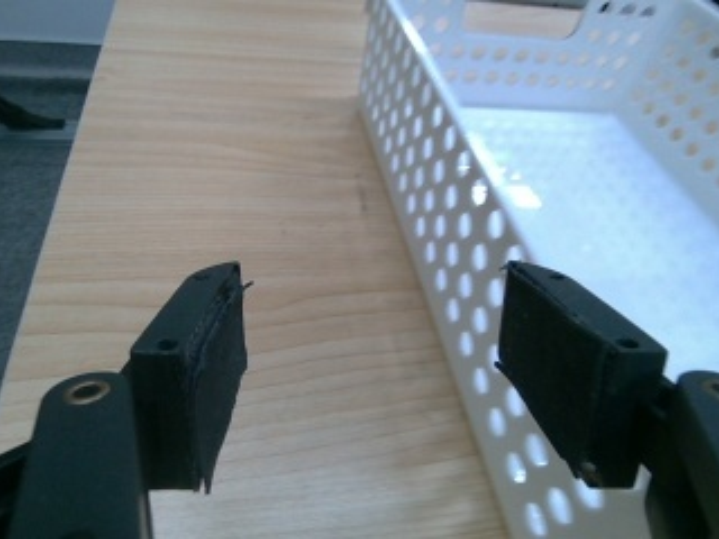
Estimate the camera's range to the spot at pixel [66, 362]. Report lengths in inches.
6.7 inches, roughly.
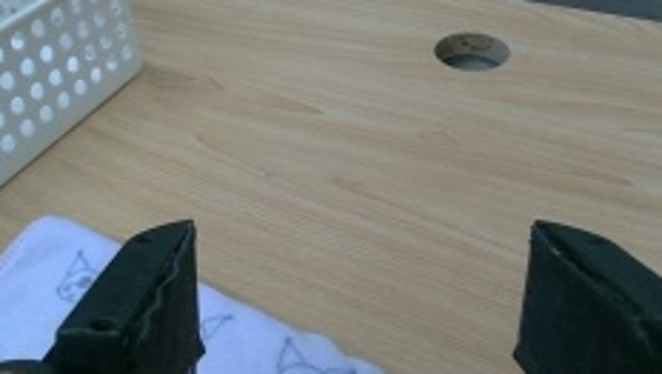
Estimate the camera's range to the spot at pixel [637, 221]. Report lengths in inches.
11.9 inches, roughly.
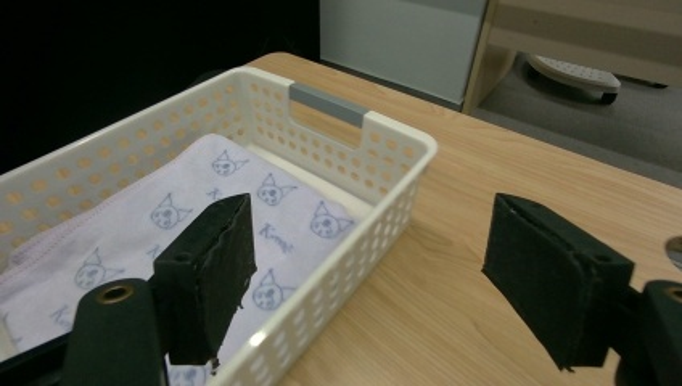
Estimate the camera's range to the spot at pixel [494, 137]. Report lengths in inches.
15.1 inches, roughly.
